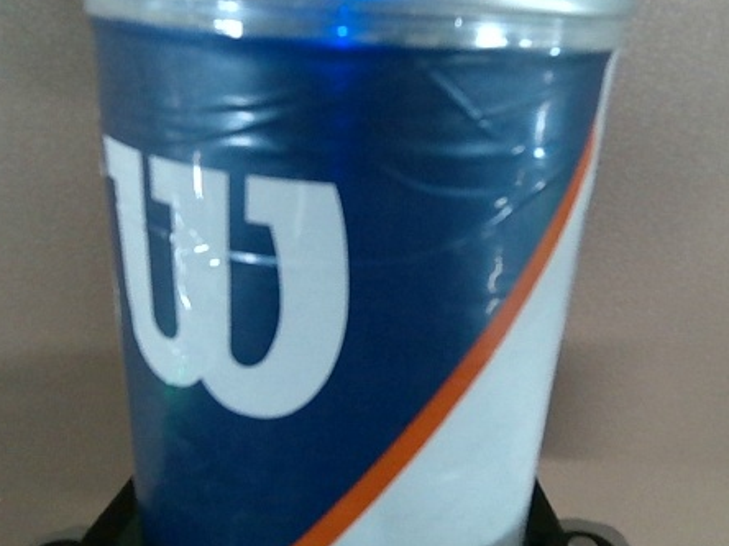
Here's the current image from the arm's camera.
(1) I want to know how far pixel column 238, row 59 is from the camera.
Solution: It's roughly 84 mm from the lens.
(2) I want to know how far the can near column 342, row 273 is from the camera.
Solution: It's roughly 90 mm from the lens.
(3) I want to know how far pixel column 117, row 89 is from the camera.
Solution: It's roughly 97 mm from the lens.
